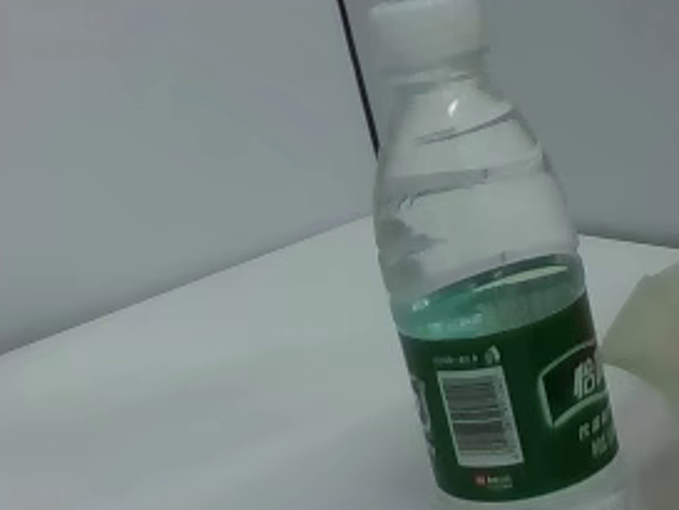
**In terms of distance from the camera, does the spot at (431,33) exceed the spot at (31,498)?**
No.

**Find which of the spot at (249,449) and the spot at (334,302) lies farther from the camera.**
spot at (334,302)

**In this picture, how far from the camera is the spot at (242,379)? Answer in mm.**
715

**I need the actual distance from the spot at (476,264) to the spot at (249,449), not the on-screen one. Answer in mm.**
223

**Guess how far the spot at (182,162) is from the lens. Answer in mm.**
905

